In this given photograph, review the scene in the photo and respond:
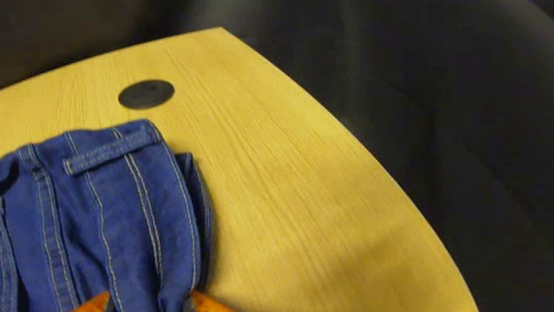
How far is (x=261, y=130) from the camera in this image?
0.811 feet

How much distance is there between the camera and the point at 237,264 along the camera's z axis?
0.159 metres

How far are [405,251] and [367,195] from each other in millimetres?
50

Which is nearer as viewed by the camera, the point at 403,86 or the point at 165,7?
the point at 165,7

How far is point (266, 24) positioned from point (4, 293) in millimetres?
508

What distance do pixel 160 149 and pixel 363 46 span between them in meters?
0.499

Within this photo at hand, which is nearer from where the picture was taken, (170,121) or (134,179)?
(134,179)

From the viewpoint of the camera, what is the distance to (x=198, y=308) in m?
0.111

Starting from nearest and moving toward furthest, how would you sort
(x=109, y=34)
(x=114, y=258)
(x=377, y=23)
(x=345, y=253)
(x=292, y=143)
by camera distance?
(x=114, y=258) < (x=345, y=253) < (x=292, y=143) < (x=109, y=34) < (x=377, y=23)

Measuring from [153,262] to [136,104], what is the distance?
7.54 inches

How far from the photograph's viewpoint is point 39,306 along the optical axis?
99 mm

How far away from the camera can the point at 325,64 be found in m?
0.580

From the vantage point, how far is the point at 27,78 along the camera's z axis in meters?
0.309

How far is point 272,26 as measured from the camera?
18.81 inches

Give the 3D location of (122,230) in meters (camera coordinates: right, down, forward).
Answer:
(-0.073, 0.041, 0.132)

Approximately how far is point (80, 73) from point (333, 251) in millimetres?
352

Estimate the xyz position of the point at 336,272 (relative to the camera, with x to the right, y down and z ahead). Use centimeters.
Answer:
(3.8, 7.0, 16.2)

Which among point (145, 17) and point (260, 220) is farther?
point (145, 17)

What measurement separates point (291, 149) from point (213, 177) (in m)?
0.064

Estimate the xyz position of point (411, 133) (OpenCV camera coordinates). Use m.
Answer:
(0.272, -0.051, 0.576)

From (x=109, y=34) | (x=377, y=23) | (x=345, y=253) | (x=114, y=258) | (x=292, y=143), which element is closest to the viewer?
(x=114, y=258)

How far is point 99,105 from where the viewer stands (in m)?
0.263

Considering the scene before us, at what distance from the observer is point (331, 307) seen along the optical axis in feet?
0.479
